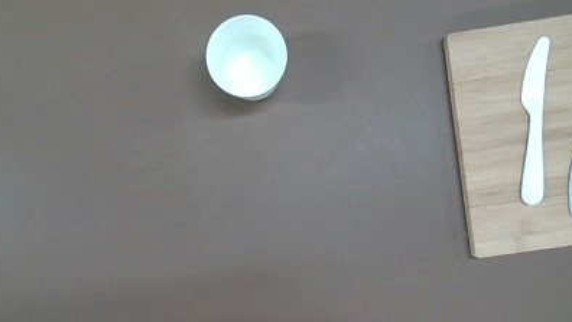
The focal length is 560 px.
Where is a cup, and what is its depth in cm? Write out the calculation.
Position in the image: (244, 54)
Edge pixels: (233, 94), (259, 17)
Apparent size = sqrt((259 - 233)**2 + (94 - 17)**2) = 81 px
Physical size ~ 8.1 cm
Distance from the camera = focal length * physical size / apparent size = 560 * 8.1 / 81 = 56.0 cm
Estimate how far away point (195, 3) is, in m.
0.602
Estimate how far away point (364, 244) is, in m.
0.610
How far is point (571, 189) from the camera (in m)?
0.585
